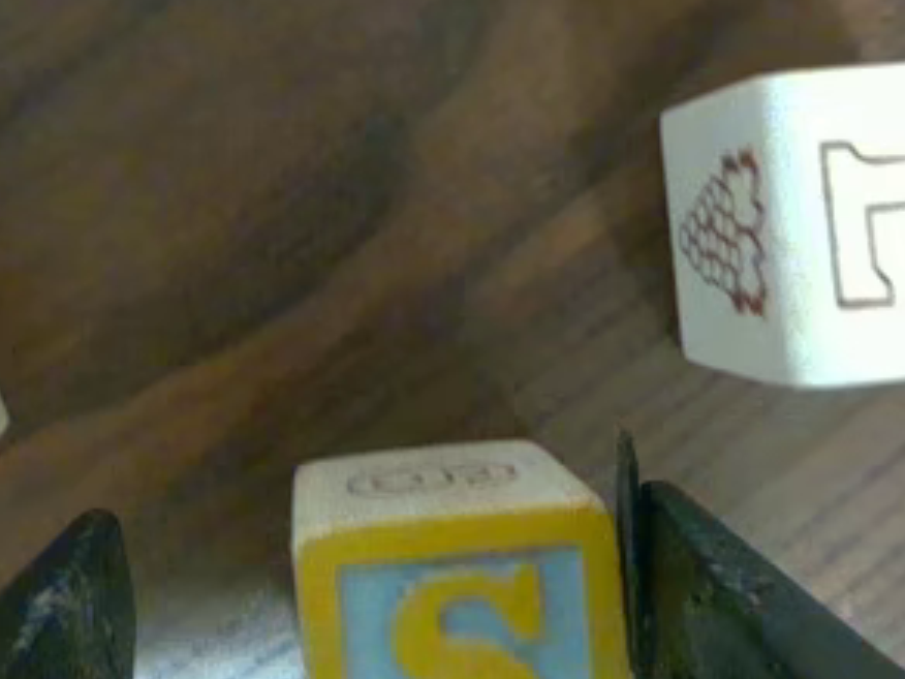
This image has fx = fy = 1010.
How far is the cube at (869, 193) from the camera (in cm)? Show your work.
True size ≈ 3.0 cm
Opposite edges: (857, 69), (887, 378)
Size in pixels = √((887 − 857)² + (378 − 69)²) = 310 px
Depth = focal length × true size / size in pixels = 1010 × 3.0 / 310 = 9.8 cm
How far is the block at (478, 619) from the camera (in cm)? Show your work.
True size ≈ 3.0 cm
Opposite edges: (300, 636), (621, 607)
Size in pixels = √((621 − 300)² + (636 − 607)²) = 322 px
Depth = focal length × true size / size in pixels = 1010 × 3.0 / 322 = 9.4 cm
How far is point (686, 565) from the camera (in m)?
0.081
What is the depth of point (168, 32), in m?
0.123
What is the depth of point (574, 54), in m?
0.126
